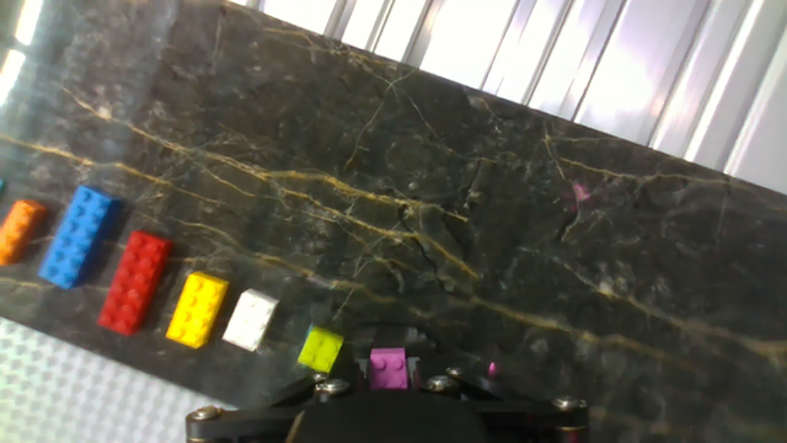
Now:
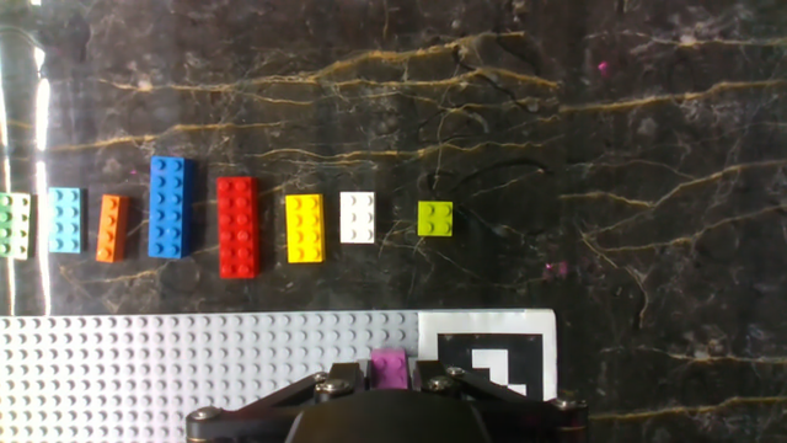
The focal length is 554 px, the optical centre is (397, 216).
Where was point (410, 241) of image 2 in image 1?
[290, 359]
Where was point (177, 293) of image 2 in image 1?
[53, 316]
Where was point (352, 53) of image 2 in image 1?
[310, 169]
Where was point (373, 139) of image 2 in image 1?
[296, 253]
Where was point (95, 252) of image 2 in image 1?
out of view
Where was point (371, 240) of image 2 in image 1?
[254, 347]
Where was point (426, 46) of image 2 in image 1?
[378, 192]
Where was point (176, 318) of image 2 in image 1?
[45, 338]
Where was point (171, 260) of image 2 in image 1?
[58, 286]
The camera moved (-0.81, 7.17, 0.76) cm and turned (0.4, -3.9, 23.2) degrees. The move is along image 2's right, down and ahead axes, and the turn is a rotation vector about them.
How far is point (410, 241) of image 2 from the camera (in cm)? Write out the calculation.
Same point in image 1: (290, 359)
Lens distortion: small
With the camera's turn undone = (290, 359) rotated by (-0.4, 3.9, -23.2) degrees = (393, 385)
Disparity in y = 385 - 241 = 144 px
Pixels from centre = 385 - 216 = 169 px
Depth = (focal length * move down - pixels from centre * move ahead) / disparity = (554 * 7.17 - 169 * 0.76) / 144 = (3972.18 - 128.44) / 144 = 3843.74 / 144 = 26.7 cm
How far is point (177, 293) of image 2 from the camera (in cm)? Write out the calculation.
Same point in image 1: (53, 316)
Lens distortion: small
With the camera's turn undone = (53, 316) rotated by (-0.4, 3.9, -23.2) degrees = (166, 432)
Disparity in y = 432 - 293 = 139 px
Pixels from centre = 432 - 216 = 216 px
Depth = (focal length * move down - pixels from centre * move ahead) / disparity = (554 * 7.17 - 216 * 0.76) / 139 = (3972.18 - 164.16) / 139 = 3808.02 / 139 = 27.4 cm
